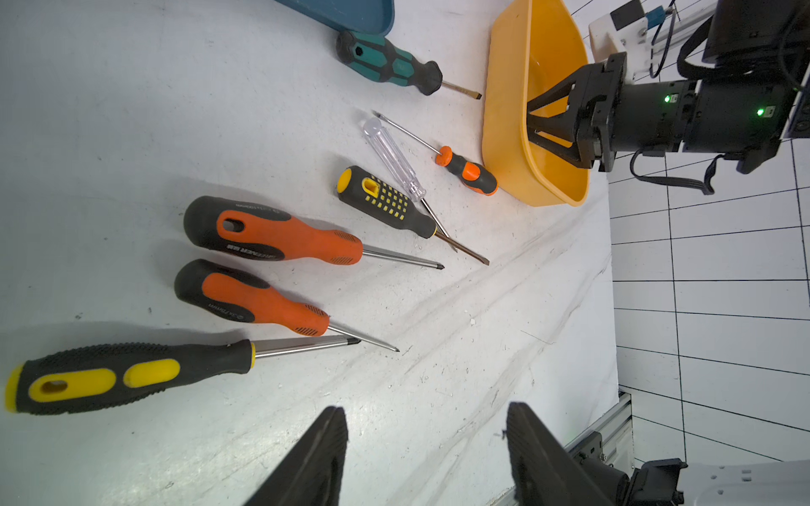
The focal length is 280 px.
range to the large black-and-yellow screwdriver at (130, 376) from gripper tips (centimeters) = 13
